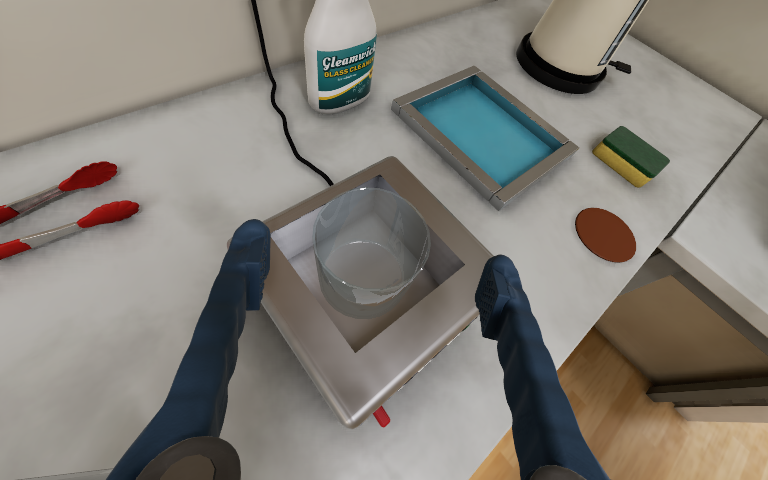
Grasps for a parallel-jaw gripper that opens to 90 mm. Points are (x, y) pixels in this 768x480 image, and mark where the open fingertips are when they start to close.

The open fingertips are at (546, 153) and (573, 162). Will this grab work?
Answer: Yes

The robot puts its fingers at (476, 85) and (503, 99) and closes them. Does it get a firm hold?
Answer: No

